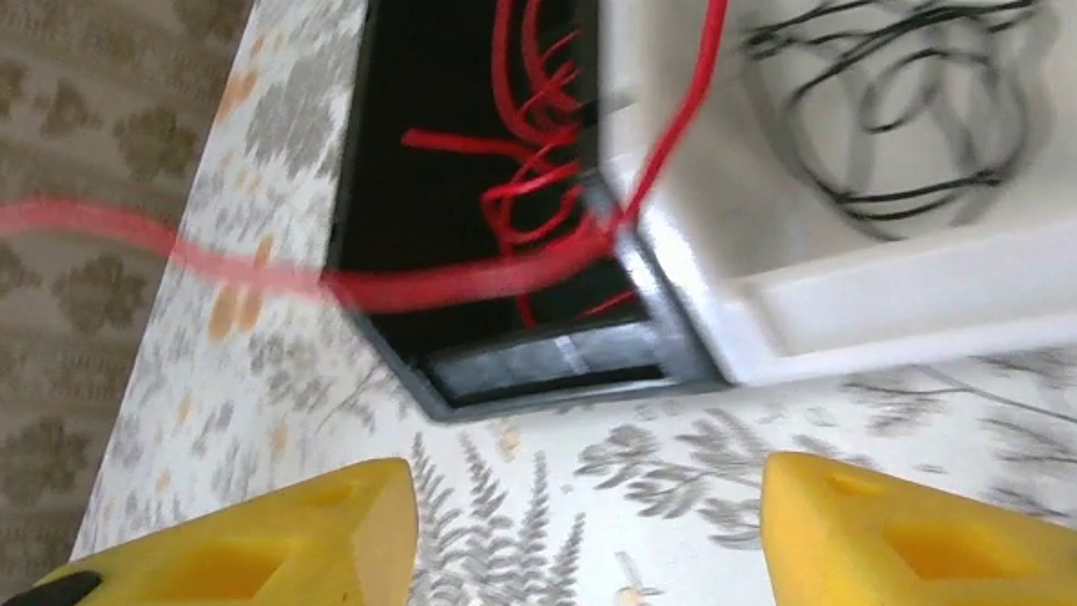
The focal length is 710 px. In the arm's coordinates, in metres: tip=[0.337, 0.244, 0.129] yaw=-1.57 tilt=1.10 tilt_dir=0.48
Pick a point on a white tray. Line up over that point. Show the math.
White tray: pixel (902, 294)
Spot straight below the gripper: (896, 523)
Error right in the picture ≈ 0.024 m
Error up in the picture ≈ 0.040 m
Picture right, in the arm's axes = (cos(yaw), sin(yaw)) = (cos(-1.57), sin(-1.57)) = (0.001, -1.000)
Picture up, in the arm's axes = (-sin(yaw), cos(yaw)) = (1.000, 0.001)
Move = error right × picture right + error up × picture up = 0.024 × (0.001, -1.000) + 0.040 × (1.000, 0.001) = (0.040, -0.024) m
New position = tip + move = (0.337, 0.244) + (0.040, -0.024) = (0.377, 0.220) m
Distance to move = √(0.040² + (-0.024)²) = 0.047 m
Lined up already (within 0.02 m)? 0.047 ≥ 0.02, so no
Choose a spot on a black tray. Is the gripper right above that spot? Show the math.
Black tray: pixel (541, 365)
Spot straight below the gripper: (896, 523)
Error right in the picture ≈ -0.081 m
Error up in the picture ≈ 0.046 m
Picture right, in the arm's axes = (cos(yaw), sin(yaw)) = (cos(-1.57), sin(-1.57)) = (0.001, -1.000)
Picture up, in the arm's axes = (-sin(yaw), cos(yaw)) = (1.000, 0.001)
Move = error right × picture right + error up × picture up = -0.081 × (0.001, -1.000) + 0.046 × (1.000, 0.001) = (0.046, 0.081) m
New position = tip + move = (0.337, 0.244) + (0.046, 0.081) = (0.383, 0.325) m
Distance to move = √(0.046² + 0.081²) = 0.093 m
Lined up (within 0.02 m)? 0.093 ≥ 0.02, so no
